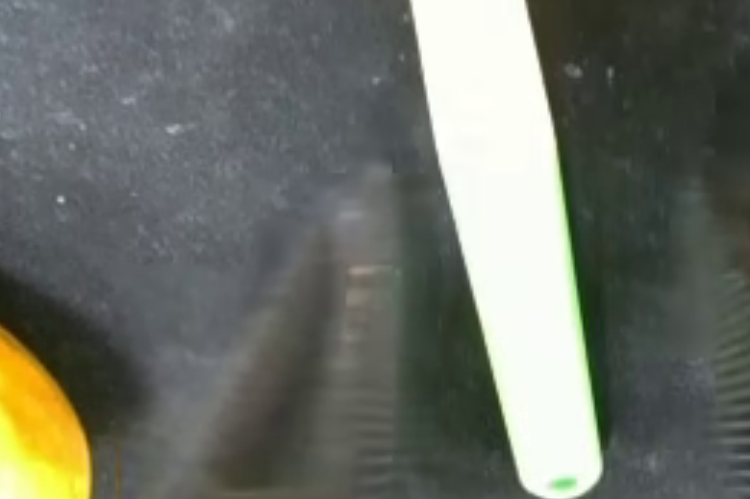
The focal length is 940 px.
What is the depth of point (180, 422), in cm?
15.4
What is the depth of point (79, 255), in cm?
13.1
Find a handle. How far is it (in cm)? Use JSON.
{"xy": [480, 70], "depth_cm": 11.1}
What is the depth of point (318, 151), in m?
0.123
